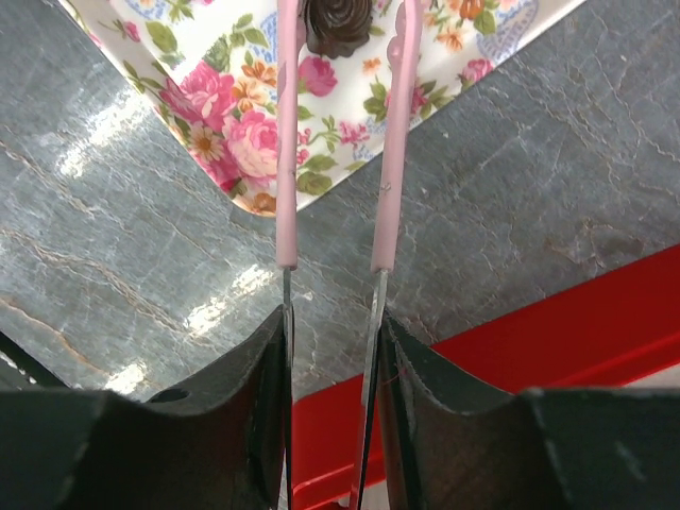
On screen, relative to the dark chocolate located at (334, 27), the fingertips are lower.
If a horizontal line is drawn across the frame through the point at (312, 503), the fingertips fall above it.
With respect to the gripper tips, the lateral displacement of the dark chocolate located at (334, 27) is 0.1cm to the right.
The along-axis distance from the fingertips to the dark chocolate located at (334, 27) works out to 8.6cm.
